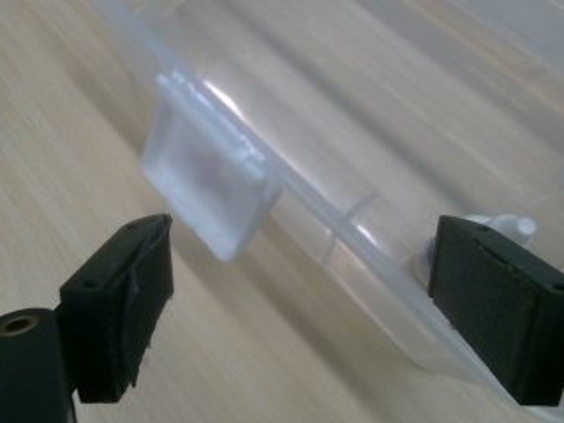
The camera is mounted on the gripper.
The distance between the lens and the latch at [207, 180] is 18 centimetres.
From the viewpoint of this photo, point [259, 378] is 21 centimetres away.
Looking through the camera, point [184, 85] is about 15 centimetres away.
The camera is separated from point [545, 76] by 26 centimetres.
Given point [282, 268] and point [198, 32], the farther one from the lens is point [198, 32].
